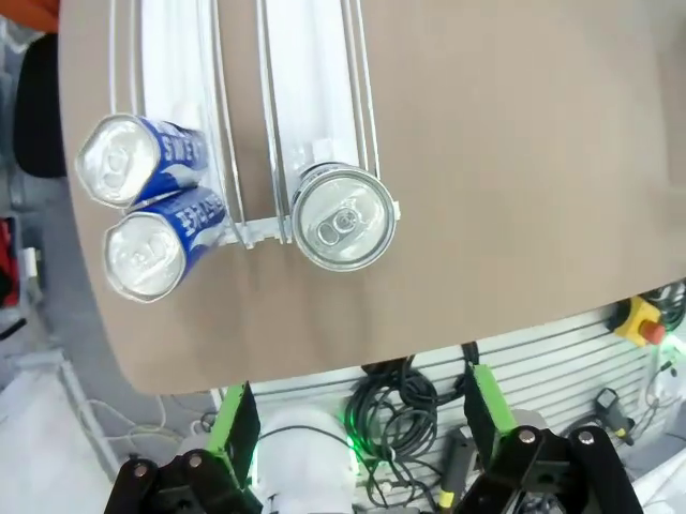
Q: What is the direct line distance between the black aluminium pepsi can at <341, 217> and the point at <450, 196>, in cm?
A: about 19 centimetres
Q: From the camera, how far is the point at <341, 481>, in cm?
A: about 45 centimetres
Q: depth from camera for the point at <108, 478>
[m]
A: about 1.37 metres
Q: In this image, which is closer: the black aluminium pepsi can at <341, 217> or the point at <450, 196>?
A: the black aluminium pepsi can at <341, 217>
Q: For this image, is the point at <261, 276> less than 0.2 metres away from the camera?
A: no
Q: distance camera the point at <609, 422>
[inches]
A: about 25 inches
